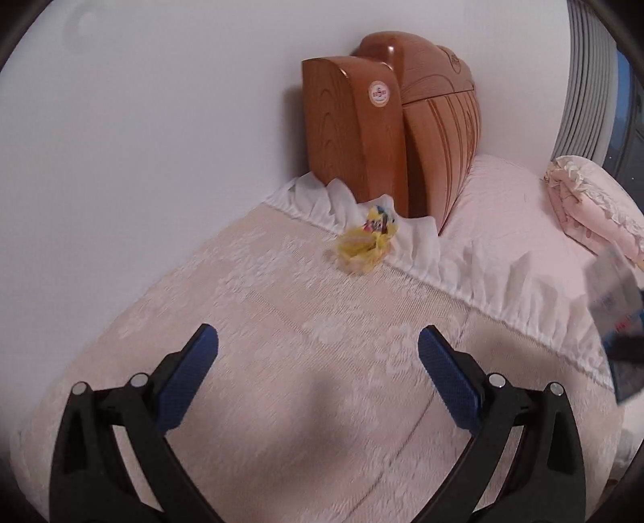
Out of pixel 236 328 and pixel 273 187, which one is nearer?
pixel 236 328

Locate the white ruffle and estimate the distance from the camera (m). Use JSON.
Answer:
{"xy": [423, 250], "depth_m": 0.243}

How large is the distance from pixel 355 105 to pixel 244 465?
34.6cm

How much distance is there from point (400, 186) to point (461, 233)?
492mm

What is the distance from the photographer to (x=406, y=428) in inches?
5.33

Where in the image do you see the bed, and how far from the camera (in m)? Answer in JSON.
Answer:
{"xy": [282, 322], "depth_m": 0.205}

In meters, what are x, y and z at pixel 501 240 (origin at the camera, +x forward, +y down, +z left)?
(0.688, -0.074, -0.640)

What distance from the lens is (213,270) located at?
0.25 metres

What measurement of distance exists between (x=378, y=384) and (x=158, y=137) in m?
0.29

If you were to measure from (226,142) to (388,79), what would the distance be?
0.23 metres

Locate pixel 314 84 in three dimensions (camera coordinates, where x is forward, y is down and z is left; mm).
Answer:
(239, -210, 4)

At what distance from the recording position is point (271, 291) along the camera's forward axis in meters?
0.23

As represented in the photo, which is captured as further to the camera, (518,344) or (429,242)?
(429,242)

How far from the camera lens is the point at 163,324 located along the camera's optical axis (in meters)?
0.20

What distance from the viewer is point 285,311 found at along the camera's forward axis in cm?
21.3

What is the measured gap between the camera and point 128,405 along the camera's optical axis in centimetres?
4.9

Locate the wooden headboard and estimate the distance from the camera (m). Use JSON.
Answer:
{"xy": [387, 141], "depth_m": 0.299}

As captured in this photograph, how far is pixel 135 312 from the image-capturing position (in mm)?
210

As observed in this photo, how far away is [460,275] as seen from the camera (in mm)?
219

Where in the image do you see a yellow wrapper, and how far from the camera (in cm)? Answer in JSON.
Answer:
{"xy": [364, 241], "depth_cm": 22.7}

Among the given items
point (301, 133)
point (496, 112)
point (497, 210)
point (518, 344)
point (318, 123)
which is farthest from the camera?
point (496, 112)
